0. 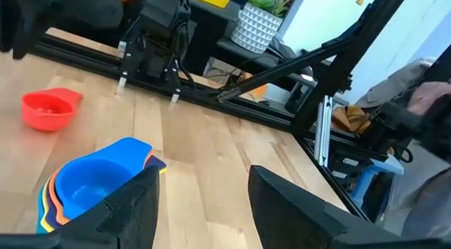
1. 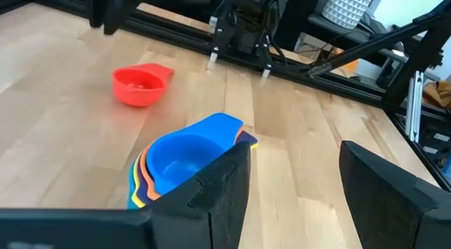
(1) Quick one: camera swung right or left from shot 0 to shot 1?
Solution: left
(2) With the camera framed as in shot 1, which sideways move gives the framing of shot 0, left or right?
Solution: right
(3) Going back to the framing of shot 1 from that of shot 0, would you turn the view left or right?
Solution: left
